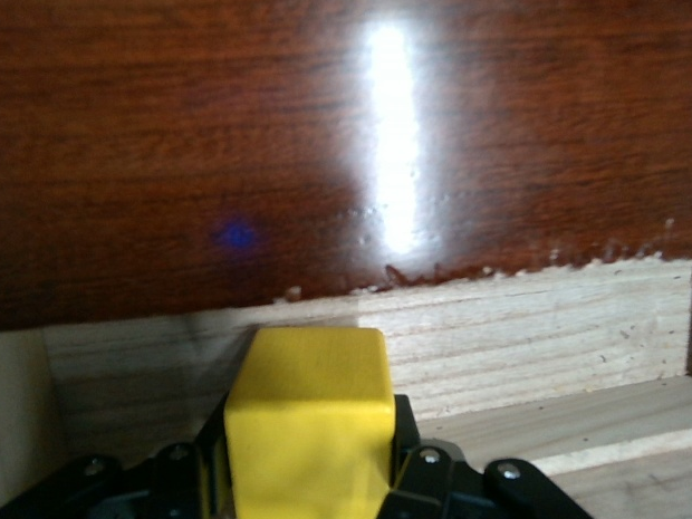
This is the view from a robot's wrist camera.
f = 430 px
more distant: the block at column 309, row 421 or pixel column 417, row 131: the block at column 309, row 421
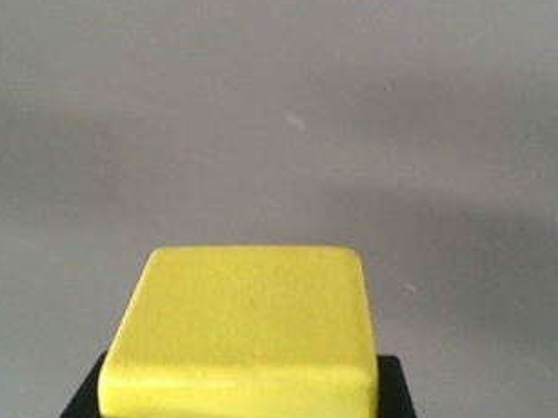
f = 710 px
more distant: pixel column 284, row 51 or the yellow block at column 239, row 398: pixel column 284, row 51
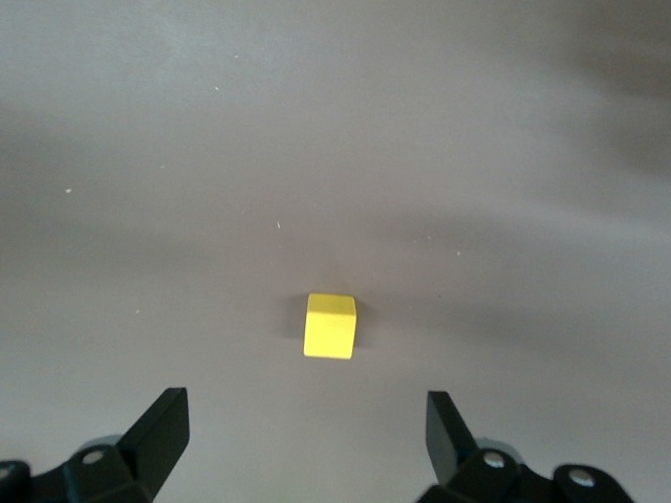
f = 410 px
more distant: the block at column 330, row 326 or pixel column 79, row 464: the block at column 330, row 326
